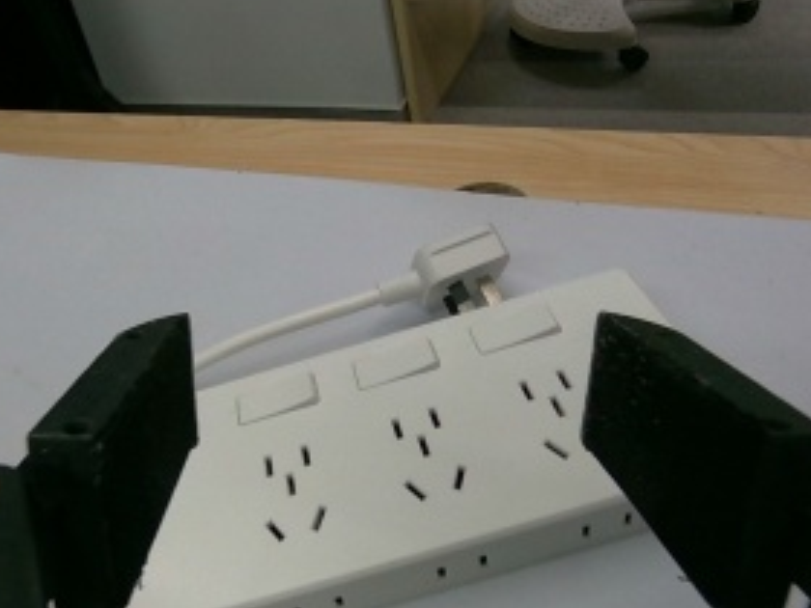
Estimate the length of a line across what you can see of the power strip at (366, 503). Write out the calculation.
Real span ≈ 8.5 cm
Edges: (324, 358), (394, 599)
Span in the image = √((394 − 324)² + (599 − 358)²) = 251 px
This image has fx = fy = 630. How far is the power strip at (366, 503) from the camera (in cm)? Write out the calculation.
Depth = focal length × real span / span in the image = 630 × 8.5 / 251 = 21.3 cm
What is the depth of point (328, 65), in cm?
148.9
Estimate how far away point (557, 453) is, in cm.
18.8
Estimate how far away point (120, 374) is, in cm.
8.0
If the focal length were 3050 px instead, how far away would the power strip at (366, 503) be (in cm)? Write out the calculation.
Depth = focal length × real span / span in the image = 3050 × 8.5 / 251 = 103.3 cm
